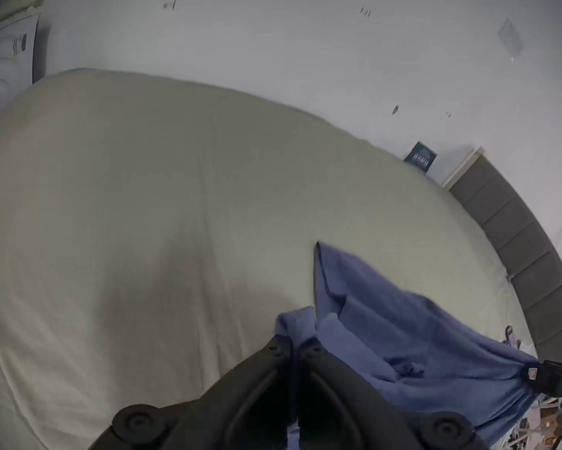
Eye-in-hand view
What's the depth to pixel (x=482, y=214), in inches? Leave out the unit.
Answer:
31
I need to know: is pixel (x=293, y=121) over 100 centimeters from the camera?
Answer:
nope
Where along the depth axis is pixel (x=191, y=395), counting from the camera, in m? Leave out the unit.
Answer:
0.13
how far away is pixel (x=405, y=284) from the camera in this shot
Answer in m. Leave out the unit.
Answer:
0.32
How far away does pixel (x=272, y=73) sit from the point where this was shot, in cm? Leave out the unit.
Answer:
68
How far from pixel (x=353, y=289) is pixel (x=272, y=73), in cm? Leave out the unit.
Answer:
77
